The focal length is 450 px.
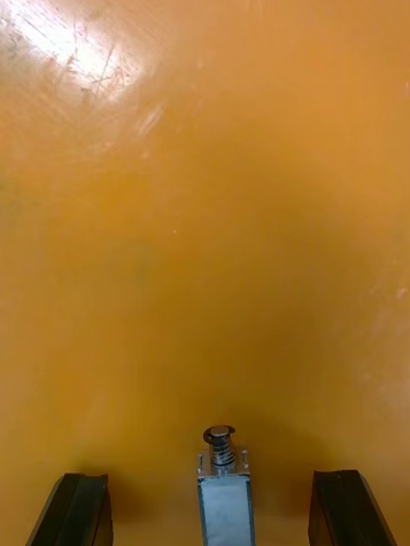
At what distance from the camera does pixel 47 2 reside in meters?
0.078

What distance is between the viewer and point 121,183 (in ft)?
0.284

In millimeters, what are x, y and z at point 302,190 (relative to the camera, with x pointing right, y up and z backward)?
(19, 16, -89)

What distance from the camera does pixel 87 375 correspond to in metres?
0.096

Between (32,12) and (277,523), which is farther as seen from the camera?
(277,523)

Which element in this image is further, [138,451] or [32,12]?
[138,451]

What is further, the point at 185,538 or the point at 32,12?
the point at 185,538

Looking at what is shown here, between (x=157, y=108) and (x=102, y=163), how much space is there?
0.015 m

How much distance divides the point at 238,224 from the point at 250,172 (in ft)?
0.034

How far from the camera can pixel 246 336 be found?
0.314 feet

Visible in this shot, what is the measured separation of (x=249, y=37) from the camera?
8.1cm

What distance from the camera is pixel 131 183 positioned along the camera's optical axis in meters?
0.087

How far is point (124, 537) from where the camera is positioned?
0.107 metres

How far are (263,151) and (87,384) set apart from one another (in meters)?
0.060

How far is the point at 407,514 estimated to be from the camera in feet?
0.358

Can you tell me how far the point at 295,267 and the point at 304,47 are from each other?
4.1 cm

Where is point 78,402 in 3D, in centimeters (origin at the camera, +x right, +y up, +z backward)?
(-2.7, -2.8, -9.8)

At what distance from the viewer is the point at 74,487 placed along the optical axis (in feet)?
0.306

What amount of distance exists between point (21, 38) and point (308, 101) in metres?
0.053

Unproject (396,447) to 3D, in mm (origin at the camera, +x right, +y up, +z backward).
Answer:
(45, -41, -104)

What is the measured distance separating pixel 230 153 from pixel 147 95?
1.8 cm
